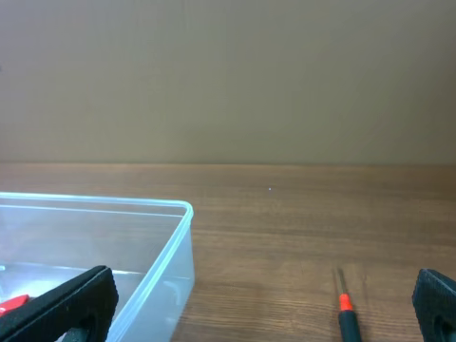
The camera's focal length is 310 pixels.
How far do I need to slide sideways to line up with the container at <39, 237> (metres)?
The lateral shift required before the jaws line up with the container at <39, 237> is 0.27 metres to the left.
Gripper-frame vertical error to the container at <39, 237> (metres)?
The up/down move of the end effector in its own frame that lines it up with the container at <39, 237> is 0.15 metres down.
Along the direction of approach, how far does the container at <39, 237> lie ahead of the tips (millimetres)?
Ignoring sideways offset, the container at <39, 237> is ahead of the fingertips along the approach axis by 221 millimetres.
